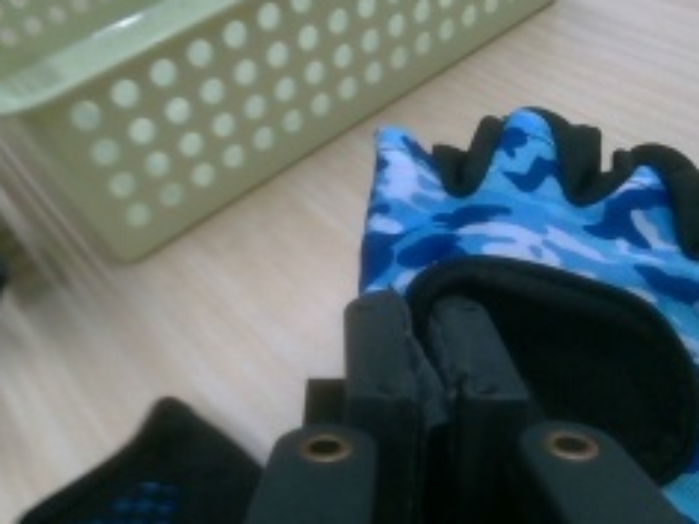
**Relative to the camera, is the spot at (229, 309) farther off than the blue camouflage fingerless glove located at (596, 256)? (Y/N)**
Y

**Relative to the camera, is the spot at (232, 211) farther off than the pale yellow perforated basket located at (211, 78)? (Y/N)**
Y

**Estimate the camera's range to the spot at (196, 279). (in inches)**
Looks like 9.9 in.

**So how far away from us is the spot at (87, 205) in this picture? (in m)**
Maybe 0.233 m.

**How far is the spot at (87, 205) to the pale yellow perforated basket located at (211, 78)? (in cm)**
It's about 6.4 cm.

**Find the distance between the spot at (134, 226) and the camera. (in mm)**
The spot at (134, 226) sits about 250 mm away.

